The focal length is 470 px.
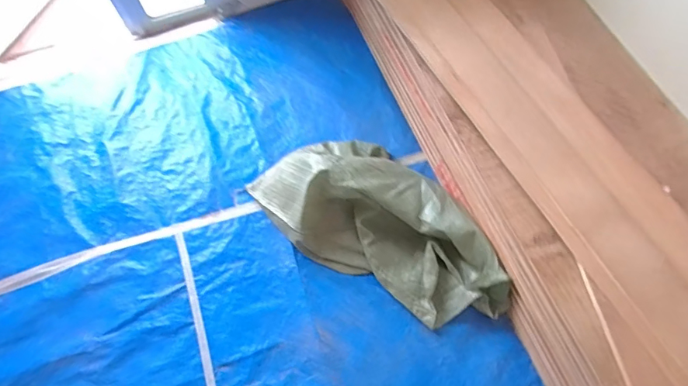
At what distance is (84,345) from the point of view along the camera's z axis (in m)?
1.32

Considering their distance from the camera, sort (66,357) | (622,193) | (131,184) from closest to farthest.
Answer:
(622,193)
(66,357)
(131,184)

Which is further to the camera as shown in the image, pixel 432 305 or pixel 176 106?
pixel 176 106

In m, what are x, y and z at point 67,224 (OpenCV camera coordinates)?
(-0.868, 0.099, 1.462)

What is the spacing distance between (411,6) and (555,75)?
46.1 cm

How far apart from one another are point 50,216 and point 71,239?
0.11 metres

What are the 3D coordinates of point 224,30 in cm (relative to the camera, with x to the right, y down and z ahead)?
(-45.2, -61.3, 175.7)

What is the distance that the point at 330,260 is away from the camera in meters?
1.40

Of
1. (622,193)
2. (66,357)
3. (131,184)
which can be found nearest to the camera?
(622,193)

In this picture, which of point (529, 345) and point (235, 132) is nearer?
point (529, 345)

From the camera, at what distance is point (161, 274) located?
1.41m

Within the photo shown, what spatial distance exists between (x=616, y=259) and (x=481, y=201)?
356 mm

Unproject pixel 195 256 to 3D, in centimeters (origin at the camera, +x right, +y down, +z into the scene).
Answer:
(-45.4, 19.3, 142.4)

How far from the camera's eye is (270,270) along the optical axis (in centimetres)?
141.4

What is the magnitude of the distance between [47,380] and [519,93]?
4.948 ft

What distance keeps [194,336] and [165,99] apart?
81.3cm

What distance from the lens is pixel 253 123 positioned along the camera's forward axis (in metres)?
1.60

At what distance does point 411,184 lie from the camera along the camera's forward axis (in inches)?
53.13

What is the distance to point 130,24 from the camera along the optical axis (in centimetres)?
172.0

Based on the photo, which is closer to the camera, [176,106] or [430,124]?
[430,124]

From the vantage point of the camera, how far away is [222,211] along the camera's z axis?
148.2cm

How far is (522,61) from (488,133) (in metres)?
0.24

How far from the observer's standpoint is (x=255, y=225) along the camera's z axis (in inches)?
57.51
